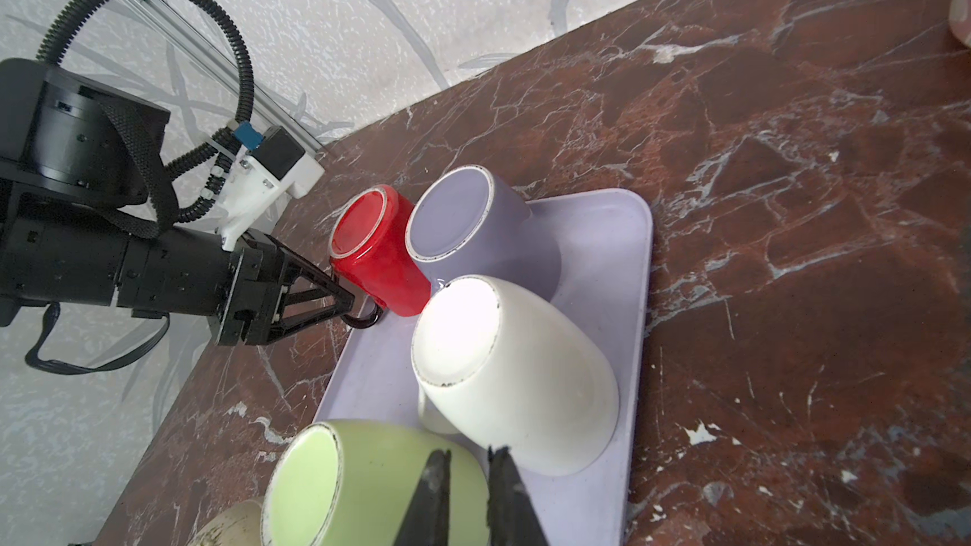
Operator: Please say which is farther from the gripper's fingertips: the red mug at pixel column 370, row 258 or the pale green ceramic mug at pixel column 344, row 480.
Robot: the red mug
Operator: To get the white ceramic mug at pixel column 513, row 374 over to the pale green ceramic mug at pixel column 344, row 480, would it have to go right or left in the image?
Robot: left
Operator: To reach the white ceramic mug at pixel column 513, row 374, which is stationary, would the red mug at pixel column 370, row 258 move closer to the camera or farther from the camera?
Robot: closer
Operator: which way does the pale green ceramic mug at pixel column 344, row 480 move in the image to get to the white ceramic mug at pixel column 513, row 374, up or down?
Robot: up
